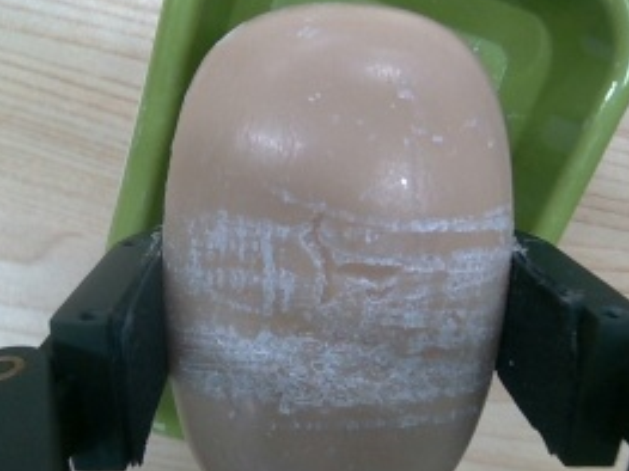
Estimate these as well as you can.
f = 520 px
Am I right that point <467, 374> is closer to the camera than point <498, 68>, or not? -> yes
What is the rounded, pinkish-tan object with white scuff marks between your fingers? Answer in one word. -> Soap
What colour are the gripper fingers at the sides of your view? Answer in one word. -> Black
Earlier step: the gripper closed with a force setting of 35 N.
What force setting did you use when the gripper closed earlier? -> The gripper closed with a force setting of 35 N.
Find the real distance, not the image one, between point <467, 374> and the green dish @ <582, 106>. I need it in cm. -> 7.2cm
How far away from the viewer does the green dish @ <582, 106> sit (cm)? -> 11.8cm
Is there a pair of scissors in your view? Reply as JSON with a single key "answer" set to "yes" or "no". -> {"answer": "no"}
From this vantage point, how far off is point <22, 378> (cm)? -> 6.2cm
